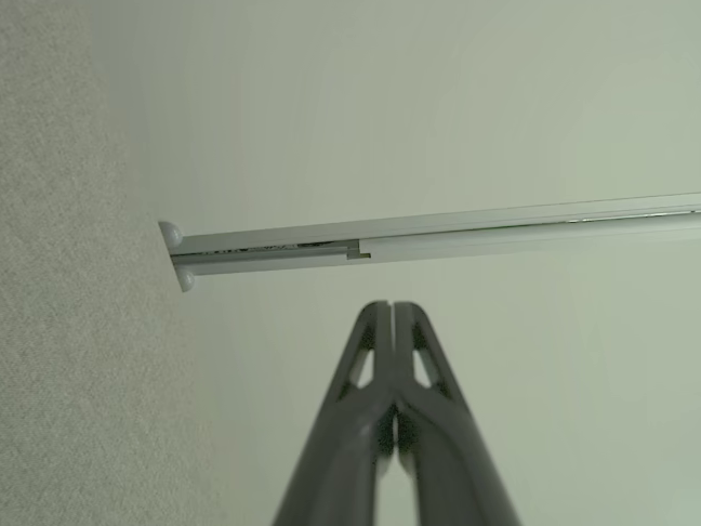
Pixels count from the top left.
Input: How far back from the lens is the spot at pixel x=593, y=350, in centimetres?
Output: 87.4 centimetres
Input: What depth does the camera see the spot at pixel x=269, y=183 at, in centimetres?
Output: 75.1 centimetres
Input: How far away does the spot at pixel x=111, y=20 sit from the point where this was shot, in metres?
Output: 0.658 metres
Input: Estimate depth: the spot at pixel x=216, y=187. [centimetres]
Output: 75.7 centimetres
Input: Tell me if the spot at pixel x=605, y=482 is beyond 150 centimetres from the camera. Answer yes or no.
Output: no
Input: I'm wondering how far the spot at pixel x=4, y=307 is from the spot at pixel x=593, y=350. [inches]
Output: 34.0 inches
